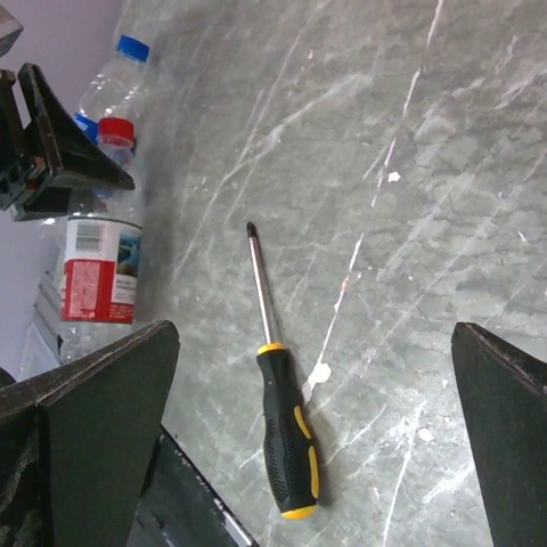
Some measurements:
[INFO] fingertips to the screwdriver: 16.0 centimetres.
